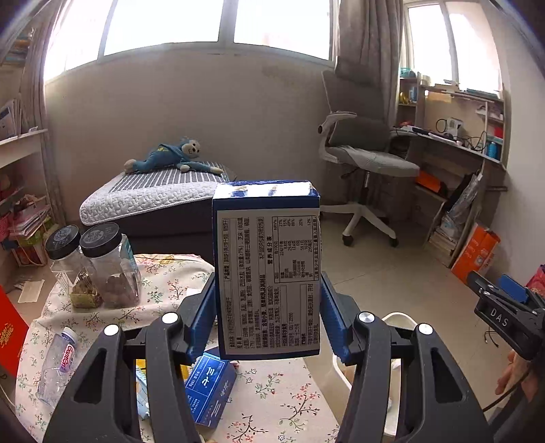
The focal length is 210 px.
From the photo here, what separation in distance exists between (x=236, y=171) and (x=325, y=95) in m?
0.80

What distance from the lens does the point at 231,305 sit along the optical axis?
0.330ft

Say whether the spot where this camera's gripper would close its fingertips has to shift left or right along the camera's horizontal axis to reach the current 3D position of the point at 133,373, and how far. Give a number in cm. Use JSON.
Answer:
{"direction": "left", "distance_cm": 5.5}

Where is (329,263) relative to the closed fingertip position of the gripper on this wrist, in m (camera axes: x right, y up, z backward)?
(0.288, -0.145, -0.824)

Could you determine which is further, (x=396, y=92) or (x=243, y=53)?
(x=396, y=92)

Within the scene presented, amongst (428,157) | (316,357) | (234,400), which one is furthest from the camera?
(428,157)

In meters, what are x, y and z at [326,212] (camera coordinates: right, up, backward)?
(0.414, 0.094, -1.459)

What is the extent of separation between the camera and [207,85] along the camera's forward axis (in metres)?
0.95

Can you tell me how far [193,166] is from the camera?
31.50 inches

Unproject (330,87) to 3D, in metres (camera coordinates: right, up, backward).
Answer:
(0.380, 0.841, -1.042)

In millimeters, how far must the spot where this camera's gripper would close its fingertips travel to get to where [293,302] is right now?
32

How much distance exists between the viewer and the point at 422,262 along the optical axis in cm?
97.1

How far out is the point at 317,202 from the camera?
106 millimetres

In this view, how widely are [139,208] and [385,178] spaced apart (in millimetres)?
1530

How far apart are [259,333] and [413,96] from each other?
1.98 m

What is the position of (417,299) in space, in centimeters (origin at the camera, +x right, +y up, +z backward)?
(66.9, -33.1, -72.4)

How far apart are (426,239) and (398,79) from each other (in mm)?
1171

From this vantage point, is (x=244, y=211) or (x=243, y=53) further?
(x=243, y=53)

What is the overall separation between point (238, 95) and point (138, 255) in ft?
3.31

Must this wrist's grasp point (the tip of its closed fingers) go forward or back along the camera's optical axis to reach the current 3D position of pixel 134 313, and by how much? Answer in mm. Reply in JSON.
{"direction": "forward", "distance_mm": 193}

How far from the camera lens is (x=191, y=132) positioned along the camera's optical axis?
1.05m

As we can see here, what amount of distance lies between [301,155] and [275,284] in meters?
1.35

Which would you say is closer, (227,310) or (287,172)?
(227,310)

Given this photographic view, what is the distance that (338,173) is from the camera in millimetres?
1376

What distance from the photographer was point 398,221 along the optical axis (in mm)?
1433

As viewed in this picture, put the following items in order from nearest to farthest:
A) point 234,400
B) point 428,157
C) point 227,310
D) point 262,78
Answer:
point 227,310 → point 234,400 → point 262,78 → point 428,157

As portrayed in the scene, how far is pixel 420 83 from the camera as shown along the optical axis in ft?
3.44
